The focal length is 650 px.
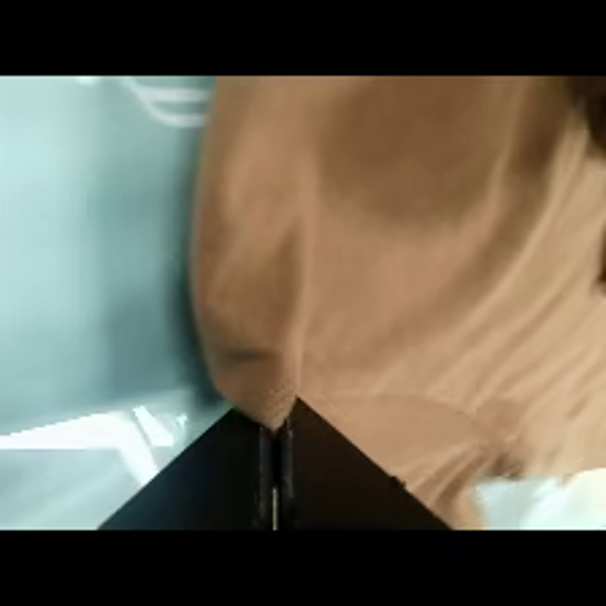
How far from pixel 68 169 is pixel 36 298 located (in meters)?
0.03

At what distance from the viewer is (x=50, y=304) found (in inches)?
5.27

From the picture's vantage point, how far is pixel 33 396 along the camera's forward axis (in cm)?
14.2

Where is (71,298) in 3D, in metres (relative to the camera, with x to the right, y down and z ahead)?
(-0.044, -0.003, 0.136)

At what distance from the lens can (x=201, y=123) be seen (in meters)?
0.14

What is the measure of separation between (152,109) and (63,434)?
7.7cm

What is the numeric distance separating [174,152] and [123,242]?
22mm

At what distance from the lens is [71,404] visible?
5.86 inches

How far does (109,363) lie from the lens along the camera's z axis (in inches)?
5.90

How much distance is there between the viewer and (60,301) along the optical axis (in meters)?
0.14

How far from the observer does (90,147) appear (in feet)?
0.41

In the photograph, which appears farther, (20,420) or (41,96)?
(20,420)

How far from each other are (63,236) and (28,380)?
0.03 metres

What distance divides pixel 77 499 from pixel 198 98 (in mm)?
102

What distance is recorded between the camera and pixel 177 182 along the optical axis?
13.9 cm

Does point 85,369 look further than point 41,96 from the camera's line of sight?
Yes

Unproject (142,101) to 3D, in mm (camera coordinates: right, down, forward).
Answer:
(-27, -41, 126)

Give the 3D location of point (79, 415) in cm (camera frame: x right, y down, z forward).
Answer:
(-4.7, 2.4, 15.2)

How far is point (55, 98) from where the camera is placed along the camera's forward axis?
4.54 inches

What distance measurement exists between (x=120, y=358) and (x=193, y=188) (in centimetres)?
4.3
